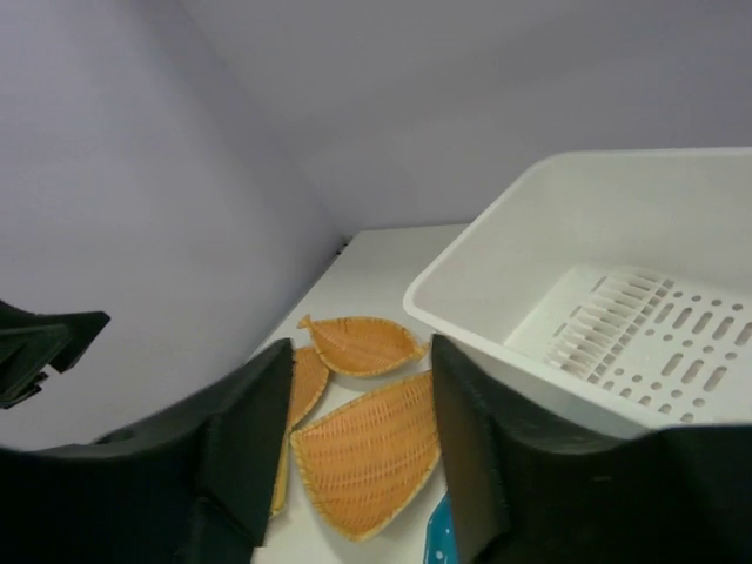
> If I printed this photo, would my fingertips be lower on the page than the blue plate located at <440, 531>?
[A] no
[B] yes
[A] no
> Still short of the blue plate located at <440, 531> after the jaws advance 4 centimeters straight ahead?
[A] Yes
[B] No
[B] No
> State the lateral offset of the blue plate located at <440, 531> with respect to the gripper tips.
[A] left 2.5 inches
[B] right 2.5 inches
[B] right 2.5 inches
